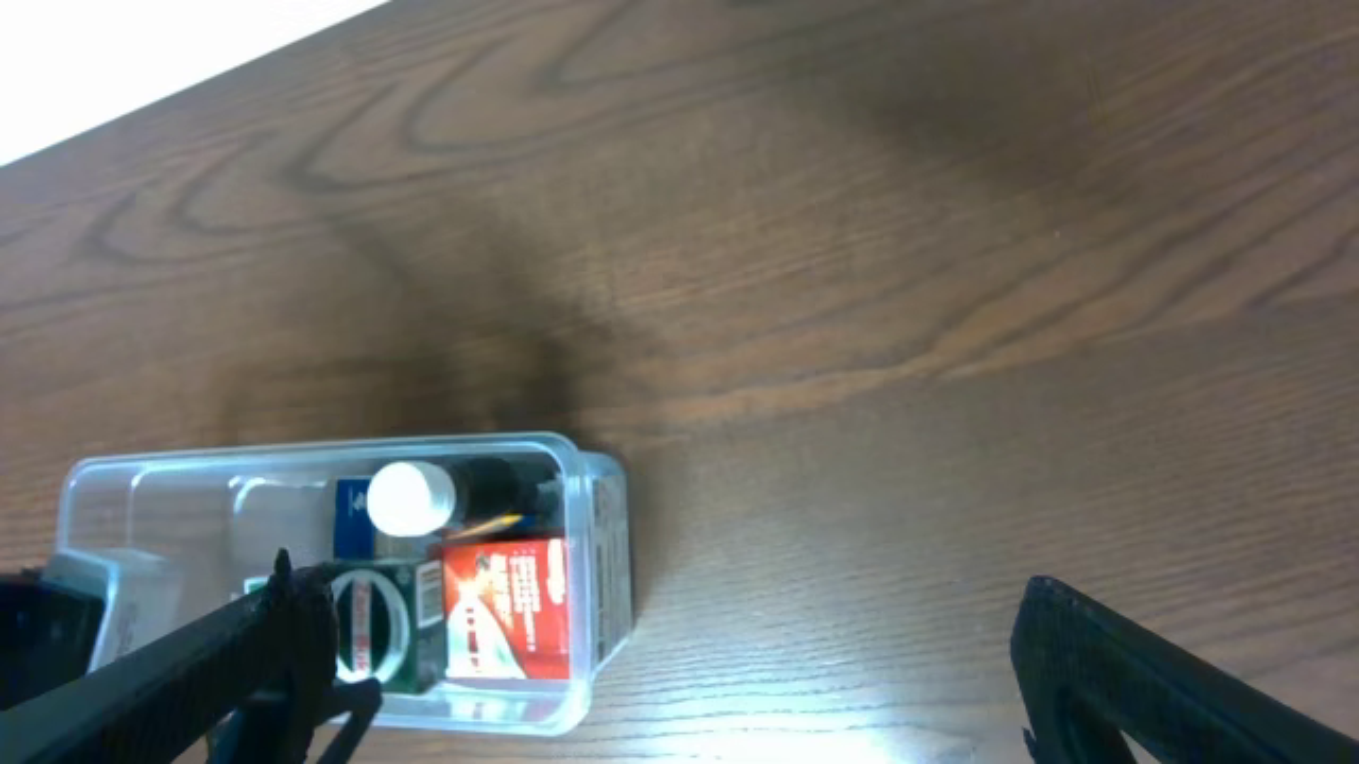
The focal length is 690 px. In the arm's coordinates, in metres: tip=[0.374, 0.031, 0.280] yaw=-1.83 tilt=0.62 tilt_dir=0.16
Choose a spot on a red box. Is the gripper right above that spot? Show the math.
Red box: at (506, 605)
Spot straight below the gripper: (822, 513)
Error right in the image ≈ -0.147 m
Error up in the image ≈ -0.045 m
Image right, in the arm's axes = (cos(yaw), sin(yaw)) = (cos(-1.83), sin(-1.83)) = (-0.256, -0.967)
Image up, in the arm's axes = (-sin(yaw), cos(yaw)) = (0.967, -0.256)
Move = error right · image right + error up · image up = -0.147 · (-0.256, -0.967) + (-0.045) · (0.967, -0.256) = (-0.006, 0.154) m
New position = tip + move = (0.374, 0.031) + (-0.006, 0.154) = (0.368, 0.185) m
Distance to move = √((-0.006)² + 0.154²) = 0.154 m
Lined up (within 0.02 m)? 0.154 ≥ 0.02, so no
